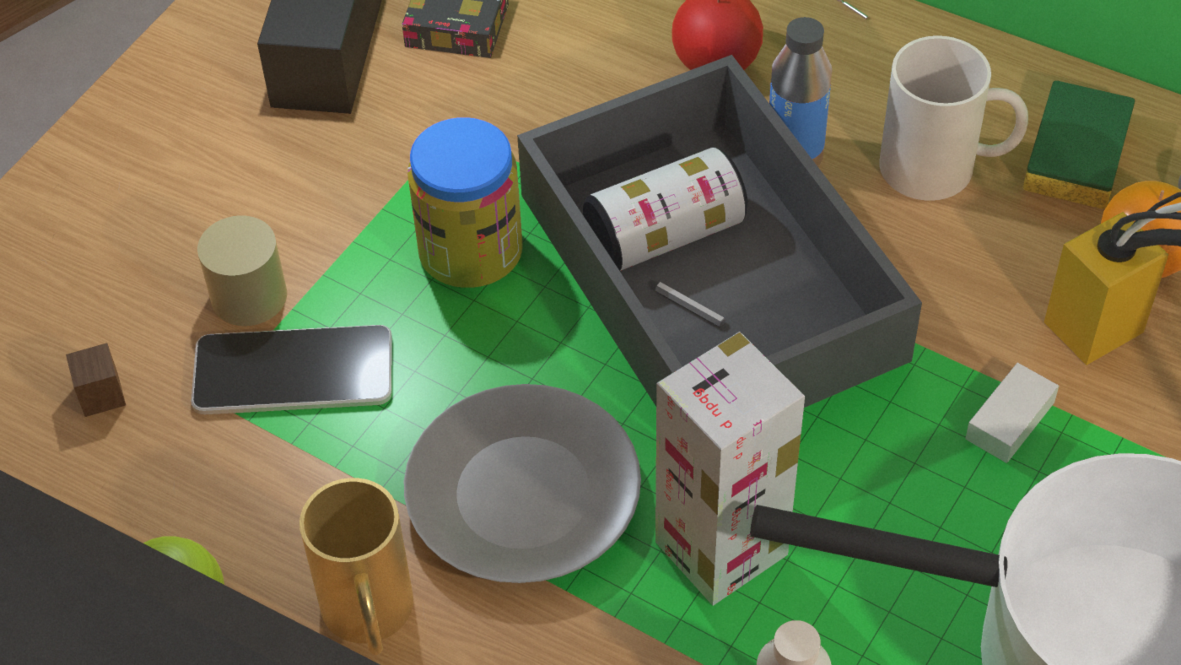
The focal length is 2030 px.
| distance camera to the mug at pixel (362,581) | 1.38 m |
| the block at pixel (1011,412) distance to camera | 1.55 m |
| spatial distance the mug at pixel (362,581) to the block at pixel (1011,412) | 0.52 m |
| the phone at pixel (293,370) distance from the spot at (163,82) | 0.36 m |
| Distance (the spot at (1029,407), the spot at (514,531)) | 0.40 m |
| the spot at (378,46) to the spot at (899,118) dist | 0.49 m |
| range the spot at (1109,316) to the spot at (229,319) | 0.69 m |
